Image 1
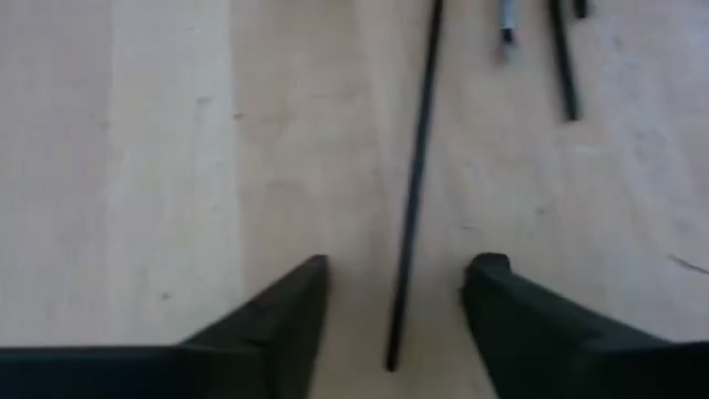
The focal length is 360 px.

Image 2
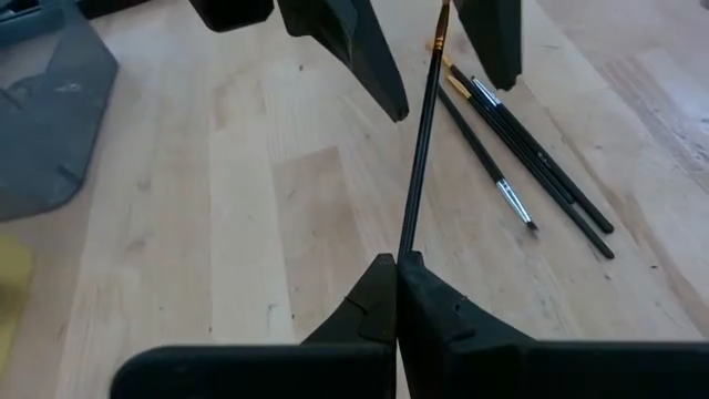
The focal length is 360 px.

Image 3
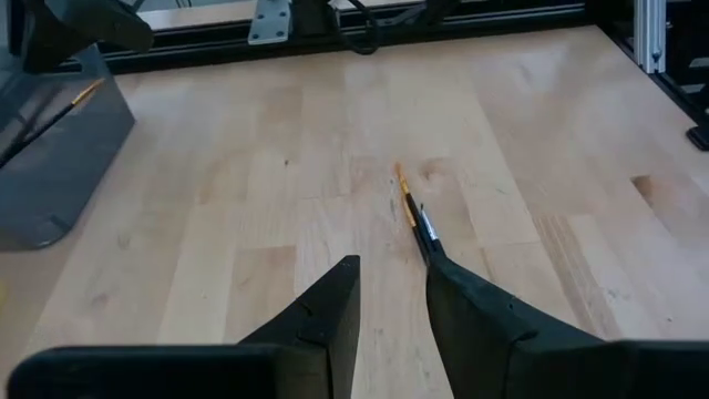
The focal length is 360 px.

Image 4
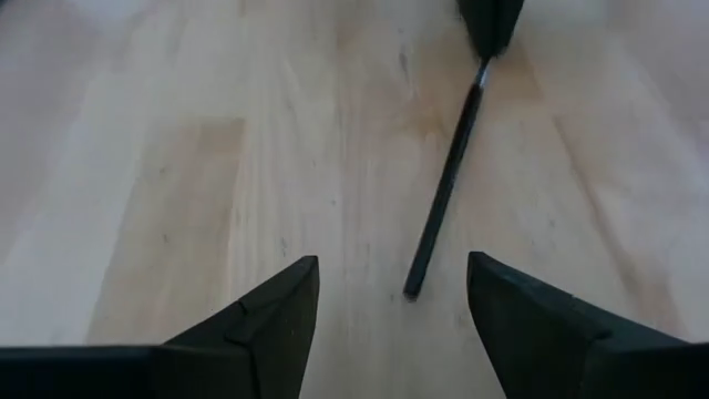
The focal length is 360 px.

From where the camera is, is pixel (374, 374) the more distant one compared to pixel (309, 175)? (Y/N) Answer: N
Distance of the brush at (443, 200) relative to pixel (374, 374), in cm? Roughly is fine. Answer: Straight line: 7 cm.
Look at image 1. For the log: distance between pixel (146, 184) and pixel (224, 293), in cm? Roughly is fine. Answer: Best guess: 4 cm.
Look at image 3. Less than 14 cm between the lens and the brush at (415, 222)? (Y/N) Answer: N
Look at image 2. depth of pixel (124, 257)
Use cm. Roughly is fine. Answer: About 24 cm.
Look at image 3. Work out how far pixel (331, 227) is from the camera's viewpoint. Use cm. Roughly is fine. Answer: Close to 29 cm.
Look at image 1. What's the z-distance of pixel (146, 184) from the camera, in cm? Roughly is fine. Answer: Close to 11 cm.
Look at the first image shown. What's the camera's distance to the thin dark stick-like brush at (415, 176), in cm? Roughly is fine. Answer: I'd estimate 11 cm.
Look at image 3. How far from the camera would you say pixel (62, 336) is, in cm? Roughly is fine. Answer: Maybe 25 cm.
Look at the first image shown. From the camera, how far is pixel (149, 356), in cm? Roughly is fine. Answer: About 3 cm from the camera.
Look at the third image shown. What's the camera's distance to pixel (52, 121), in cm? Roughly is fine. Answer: About 29 cm.
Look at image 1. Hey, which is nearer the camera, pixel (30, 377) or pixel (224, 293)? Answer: The nearer one is pixel (30, 377).
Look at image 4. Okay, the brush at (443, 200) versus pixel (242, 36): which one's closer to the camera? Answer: The brush at (443, 200) is closer to the camera.
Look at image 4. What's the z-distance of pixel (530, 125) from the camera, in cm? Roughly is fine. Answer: Maybe 16 cm.
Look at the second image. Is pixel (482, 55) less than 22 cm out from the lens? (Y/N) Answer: Y
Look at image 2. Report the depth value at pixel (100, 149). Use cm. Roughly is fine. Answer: Roughly 29 cm from the viewpoint.
